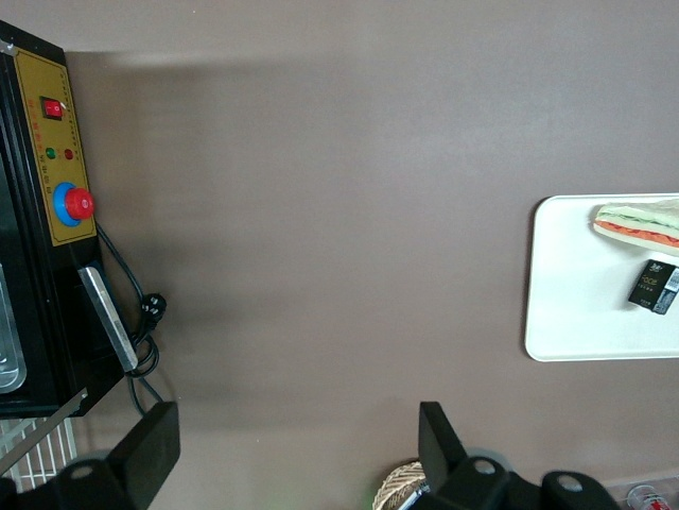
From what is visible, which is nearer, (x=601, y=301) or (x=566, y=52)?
(x=566, y=52)

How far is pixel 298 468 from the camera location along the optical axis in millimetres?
685

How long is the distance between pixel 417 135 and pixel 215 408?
0.523m

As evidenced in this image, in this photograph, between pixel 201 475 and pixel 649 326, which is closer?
pixel 649 326

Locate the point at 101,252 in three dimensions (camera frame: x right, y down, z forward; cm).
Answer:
(-35.0, -1.2, 59.5)

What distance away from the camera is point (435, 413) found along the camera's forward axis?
124 mm

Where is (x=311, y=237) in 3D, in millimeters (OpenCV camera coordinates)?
(-46, -34, 604)

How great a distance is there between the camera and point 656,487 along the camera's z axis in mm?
691

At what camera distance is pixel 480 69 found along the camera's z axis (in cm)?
55.7

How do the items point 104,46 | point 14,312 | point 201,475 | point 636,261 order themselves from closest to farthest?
point 14,312 → point 104,46 → point 636,261 → point 201,475

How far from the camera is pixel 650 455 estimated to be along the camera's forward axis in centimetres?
68.4

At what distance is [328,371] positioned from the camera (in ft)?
2.129

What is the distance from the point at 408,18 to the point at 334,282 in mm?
375

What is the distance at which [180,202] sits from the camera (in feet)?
1.937

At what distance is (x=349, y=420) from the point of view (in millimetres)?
668

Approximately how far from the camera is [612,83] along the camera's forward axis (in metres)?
0.561

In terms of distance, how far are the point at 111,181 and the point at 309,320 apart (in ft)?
1.139

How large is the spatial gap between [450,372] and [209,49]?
588 mm

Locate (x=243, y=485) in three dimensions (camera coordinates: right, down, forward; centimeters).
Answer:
(-16.7, 37.8, 69.0)

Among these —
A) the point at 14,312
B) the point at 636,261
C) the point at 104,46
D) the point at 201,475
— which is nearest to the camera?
the point at 14,312

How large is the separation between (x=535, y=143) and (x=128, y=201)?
22.96 inches

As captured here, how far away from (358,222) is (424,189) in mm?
107

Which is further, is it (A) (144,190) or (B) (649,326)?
(B) (649,326)
